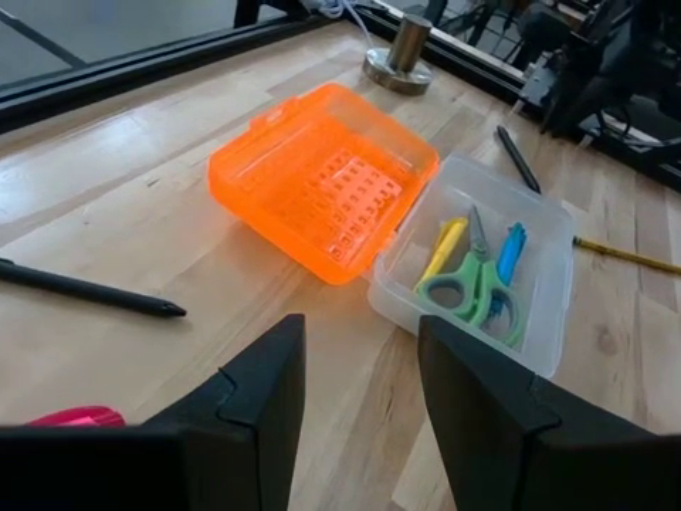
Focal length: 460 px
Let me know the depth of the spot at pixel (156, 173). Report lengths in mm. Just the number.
355

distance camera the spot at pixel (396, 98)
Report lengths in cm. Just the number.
59.1

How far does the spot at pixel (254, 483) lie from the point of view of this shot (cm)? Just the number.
6.2

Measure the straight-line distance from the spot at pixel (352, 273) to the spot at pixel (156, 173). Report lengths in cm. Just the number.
17.5

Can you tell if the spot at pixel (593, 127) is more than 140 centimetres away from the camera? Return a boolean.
false

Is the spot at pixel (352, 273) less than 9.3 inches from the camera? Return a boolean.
false

